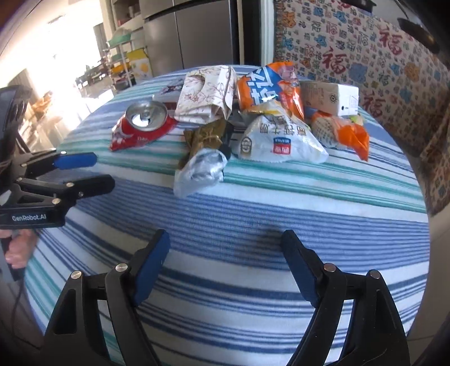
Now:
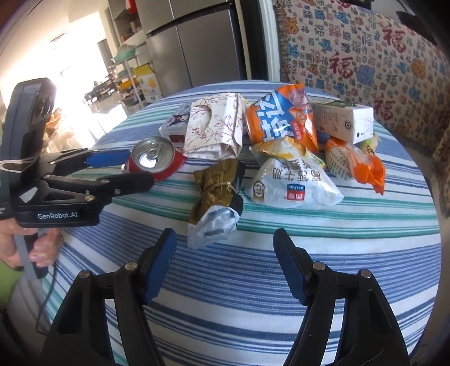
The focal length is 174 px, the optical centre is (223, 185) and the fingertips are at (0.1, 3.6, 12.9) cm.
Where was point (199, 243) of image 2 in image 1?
[185, 188]
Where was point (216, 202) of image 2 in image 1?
[205, 146]
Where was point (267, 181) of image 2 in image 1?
[254, 136]
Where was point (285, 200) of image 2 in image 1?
[272, 153]
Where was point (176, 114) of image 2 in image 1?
[170, 85]
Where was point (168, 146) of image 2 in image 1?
[161, 109]
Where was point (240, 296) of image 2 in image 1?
[225, 248]
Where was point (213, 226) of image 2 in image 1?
[201, 168]
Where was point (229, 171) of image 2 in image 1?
[218, 128]
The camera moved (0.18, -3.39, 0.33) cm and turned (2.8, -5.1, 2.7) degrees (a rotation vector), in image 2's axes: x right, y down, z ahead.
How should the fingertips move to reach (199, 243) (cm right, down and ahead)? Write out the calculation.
In image 1: (185, 188)
Lens distortion: small
With the camera's turn undone = (185, 188) rotated by (-2.8, 5.1, -2.7) degrees = (201, 198)
Shift in y = 198 - 243 = -45 px
Pixels from centre = 198 - 185 = 13 px
Depth = (focal length * move down - pixels from centre * move ahead) / shift = (174 * (-3.39) - 13 * 0.33) / (-45) = (-589.86 - 4.29) / (-45) = -594.15 / (-45) = 13.2 cm
Right of the camera ≈ -1.9 cm
Down from the camera ≈ 4.6 cm
Offset = (right, down, depth) - fingertips = (-1.9, 4.6, 13.2) - (0.1, 3.6, 12.9) = (-2.0, 1.0, 0.3) cm
Is that point where the fingertips would close? maybe
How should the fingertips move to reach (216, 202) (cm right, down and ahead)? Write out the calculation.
In image 1: (205, 146)
Lens distortion: small
With the camera's turn undone = (205, 146) rotated by (-2.8, 5.1, -2.7) degrees = (219, 156)
Shift in y = 156 - 202 = -46 px
Pixels from centre = 156 - 185 = -29 px
Depth = (focal length * move down - pixels from centre * move ahead) / shift = (174 * (-3.39) - (-29) * 0.33) / (-46) = (-589.86 - (-9.57)) / (-46) = -580.29 / (-46) = 12.6 cm
Right of the camera = (x - centre x) * depth / focal length = (216 - 223) * 12.6 / 174 = -0.5 cm
Down from the camera = (y - centre y) * depth / focal length = (202 - 185) * 12.6 / 174 = 1.2 cm
Offset = (right, down, depth) - fingertips = (-0.5, 1.2, 12.6) - (0.1, 3.6, 12.9) = (-0.6, -2.4, -0.3) cm
Is that point where the fingertips would close? no
